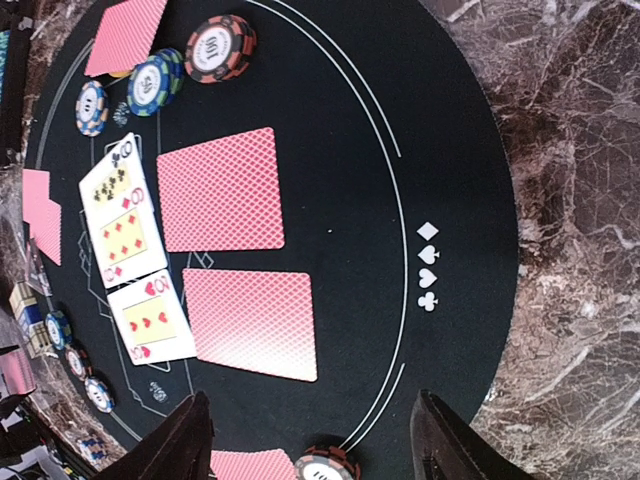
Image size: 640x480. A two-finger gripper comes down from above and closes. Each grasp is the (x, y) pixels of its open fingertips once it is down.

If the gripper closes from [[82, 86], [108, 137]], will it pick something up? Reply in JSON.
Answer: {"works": true}

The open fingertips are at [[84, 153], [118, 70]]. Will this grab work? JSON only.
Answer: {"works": false, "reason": "blocked"}

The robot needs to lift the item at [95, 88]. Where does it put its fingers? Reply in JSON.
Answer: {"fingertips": [[81, 90], [111, 131]]}

